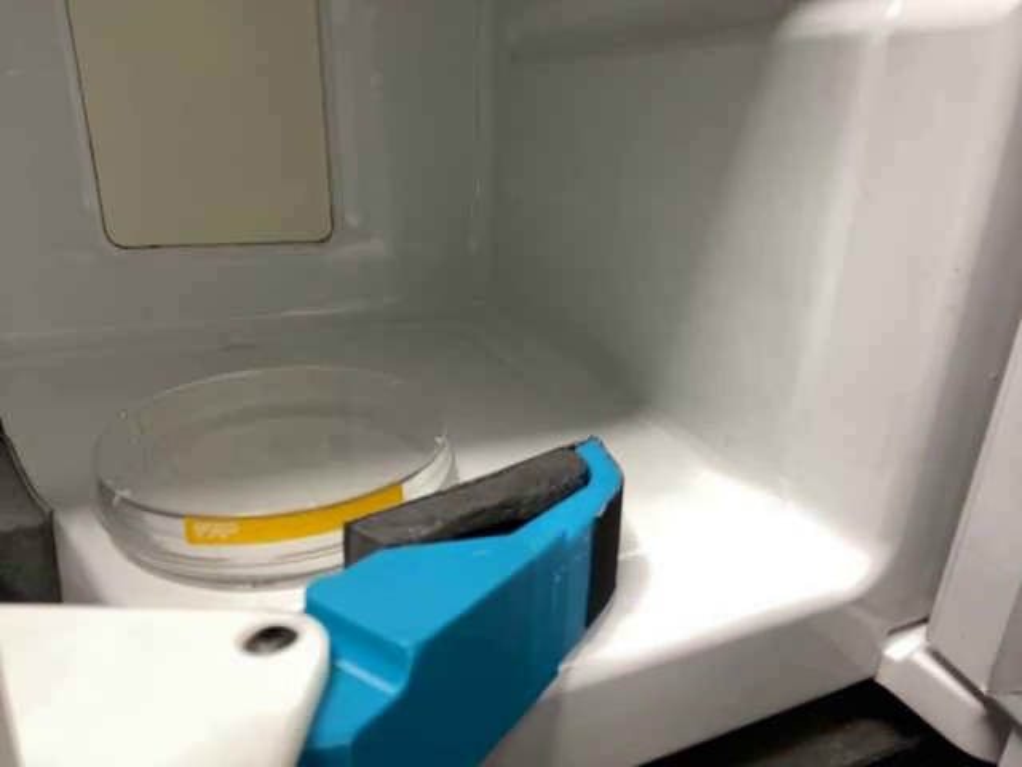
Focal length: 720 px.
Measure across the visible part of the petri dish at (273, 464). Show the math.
Physical span ≈ 8.8 cm
Opposite edges: (96, 498), (451, 453)
Apparent span = sqrt((451 - 96)^2 + (498 - 453)^2) = 358 px
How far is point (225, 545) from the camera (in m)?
0.161
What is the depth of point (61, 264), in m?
0.322
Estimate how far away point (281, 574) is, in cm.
16.8
